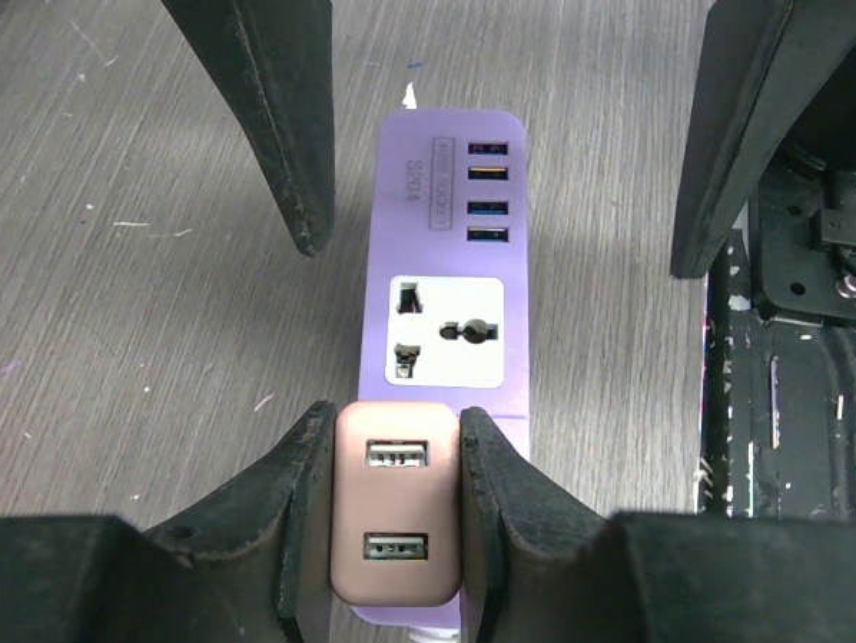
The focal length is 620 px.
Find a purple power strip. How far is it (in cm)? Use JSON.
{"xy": [441, 237], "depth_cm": 18.9}
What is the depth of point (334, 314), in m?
0.271
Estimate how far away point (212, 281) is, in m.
0.279
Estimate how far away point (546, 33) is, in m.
0.332
